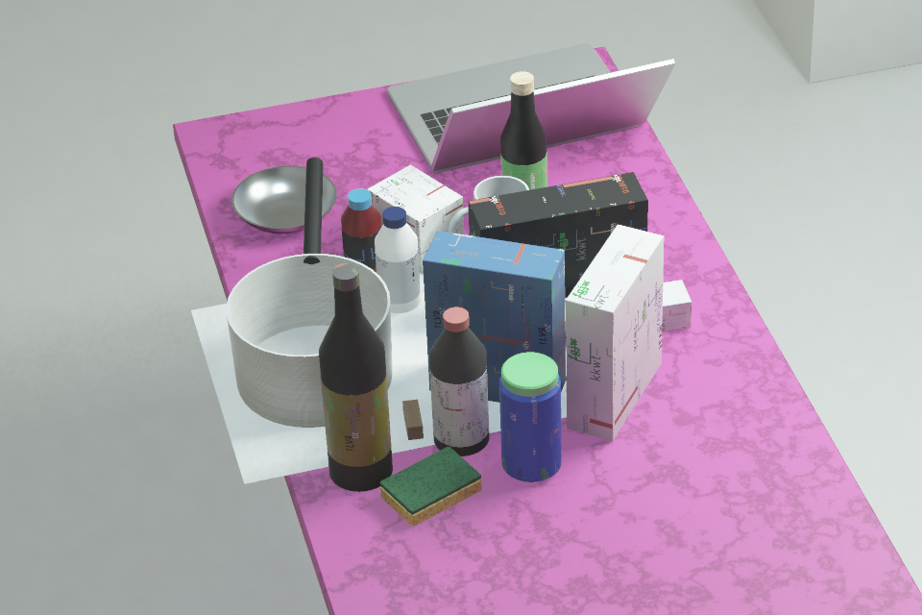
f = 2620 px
depth of pixel 861,332
Answer in m. 4.40 m.
depth of pixel 341,255
Answer in m. 3.44 m.
depth of the bowl at 278,199
Answer in m. 3.54 m.
depth of the block at 413,419
Answer in m. 3.15 m.
depth of pixel 283,385
Answer in m. 3.14 m.
depth of the bottle at 399,260
Answer in m. 3.29 m.
Camera-to-box at 498,298 range in m? Its depth is about 3.10 m.
